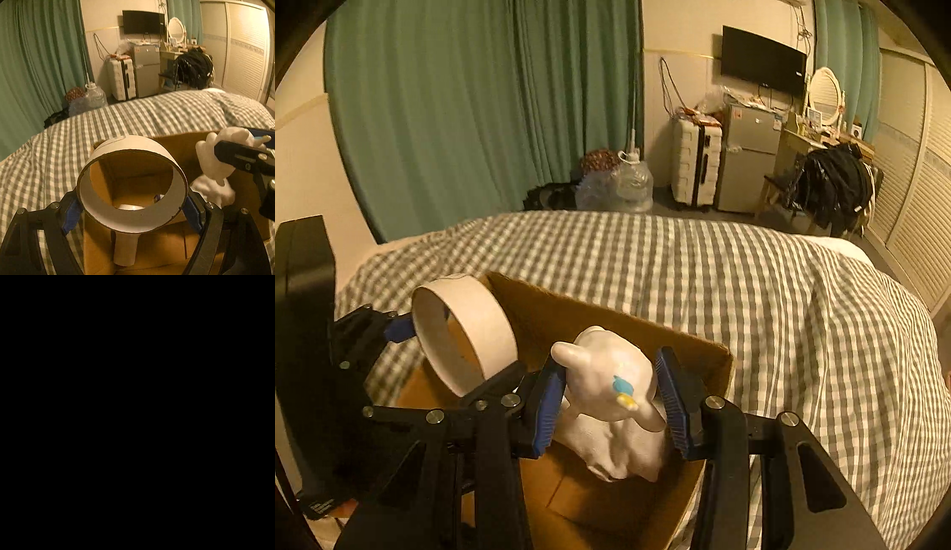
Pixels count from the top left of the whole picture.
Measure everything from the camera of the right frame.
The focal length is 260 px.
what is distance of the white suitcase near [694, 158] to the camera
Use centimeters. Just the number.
144
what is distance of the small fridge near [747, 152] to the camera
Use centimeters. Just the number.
138
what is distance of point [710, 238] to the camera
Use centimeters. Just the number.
36
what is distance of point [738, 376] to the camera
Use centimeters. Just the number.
23
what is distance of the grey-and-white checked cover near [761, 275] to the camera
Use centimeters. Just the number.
29
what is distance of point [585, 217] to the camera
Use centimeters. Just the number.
42
